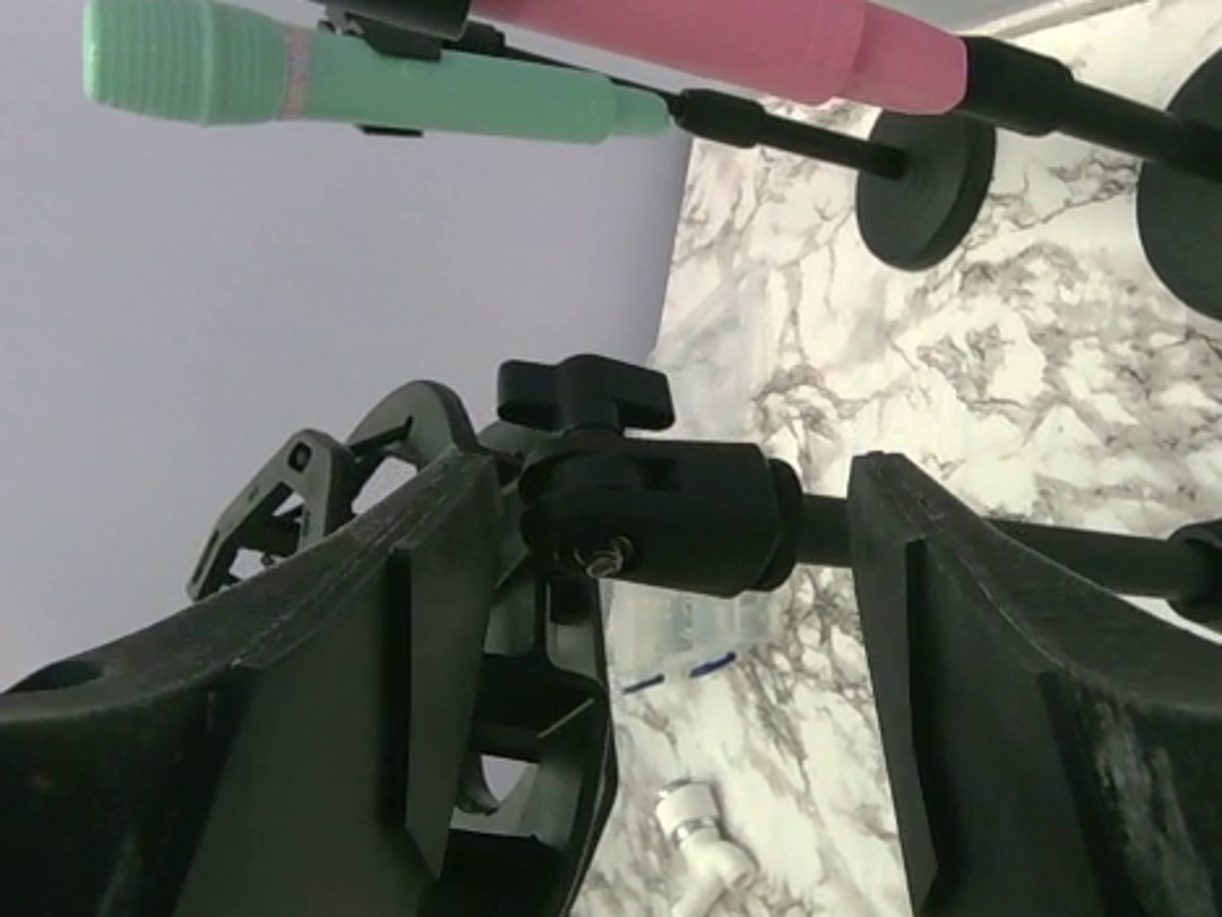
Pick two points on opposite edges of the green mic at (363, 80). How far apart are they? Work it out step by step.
Physical size ≈ 23.3 cm
Edges: (85, 48), (667, 116)
Apparent size = √((667 − 85)² + (116 − 48)²) = 586 px
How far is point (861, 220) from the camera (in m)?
0.598
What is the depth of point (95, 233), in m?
0.788
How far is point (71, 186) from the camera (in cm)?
78.1
